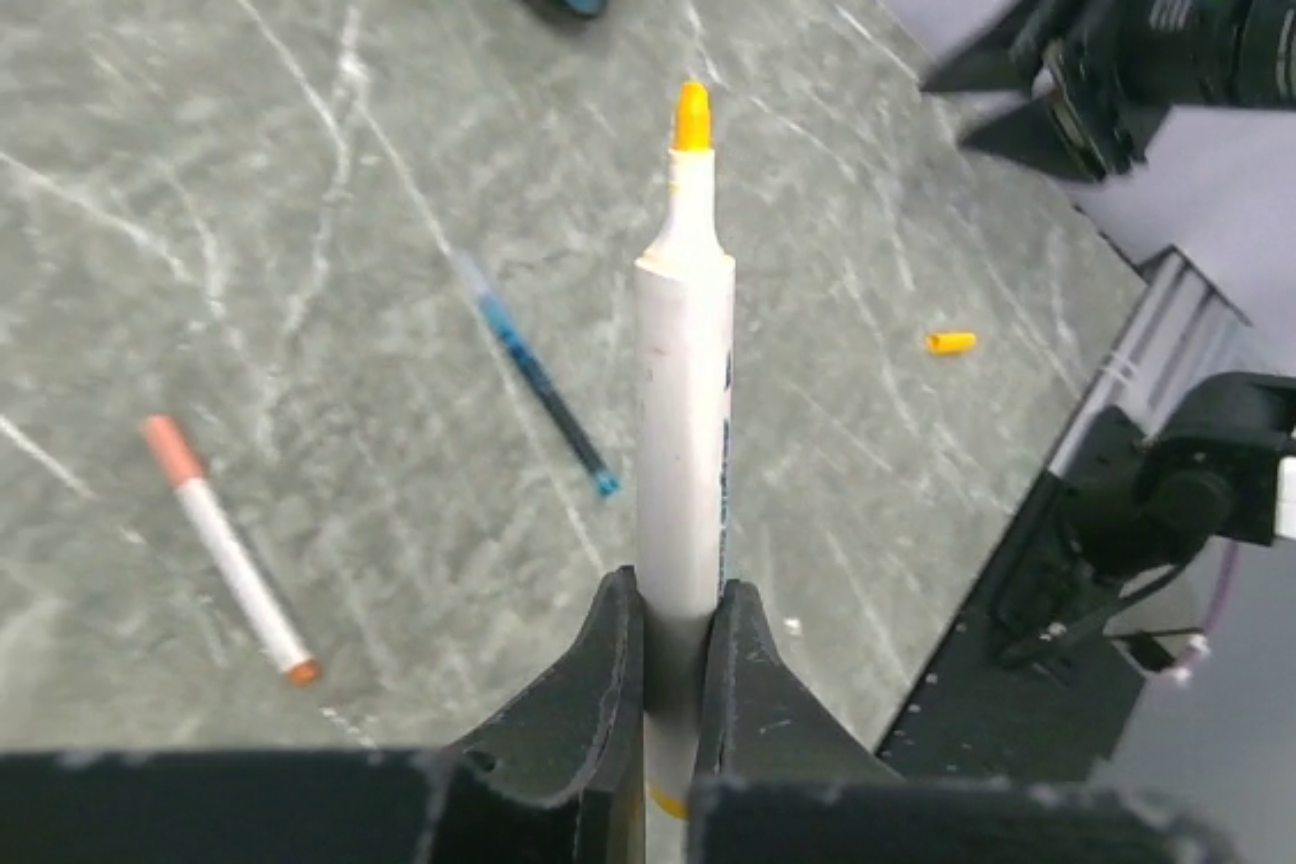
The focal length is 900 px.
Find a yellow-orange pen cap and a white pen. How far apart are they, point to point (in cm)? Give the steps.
Yellow-orange pen cap: pixel (692, 118), depth ≈ 9.9 cm
White pen: pixel (685, 274), depth ≈ 10.3 cm
Gap across the image ≈ 1.6 cm
Depth gap = 10.3 - 9.9 = 0.4 cm
Straight-line distance = sqrt(gap across the image^2 + depth gap^2) = sqrt(1.6^2 + 0.4^2) = 1.6 cm
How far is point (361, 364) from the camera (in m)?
0.410
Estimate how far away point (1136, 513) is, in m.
0.496
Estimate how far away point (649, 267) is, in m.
0.104
